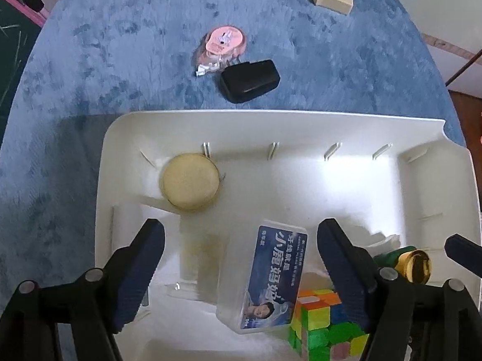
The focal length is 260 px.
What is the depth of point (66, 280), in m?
0.193
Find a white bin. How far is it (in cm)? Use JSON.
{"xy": [437, 144], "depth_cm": 20.2}
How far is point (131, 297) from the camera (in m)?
0.074
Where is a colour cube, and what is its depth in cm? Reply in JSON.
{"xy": [325, 327], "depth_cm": 14.8}
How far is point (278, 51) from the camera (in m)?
0.285
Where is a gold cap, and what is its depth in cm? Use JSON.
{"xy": [410, 262], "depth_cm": 13.6}
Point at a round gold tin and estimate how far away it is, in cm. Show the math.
Position in the image: (190, 187)
Opposite edges: (161, 193), (218, 170)
Apparent size = sqrt((218 - 161)**2 + (193 - 170)**2) = 61 px
Physical size ~ 5.4 cm
Depth = focal length * physical size / apparent size = 260 * 5.4 / 61 = 23.0 cm
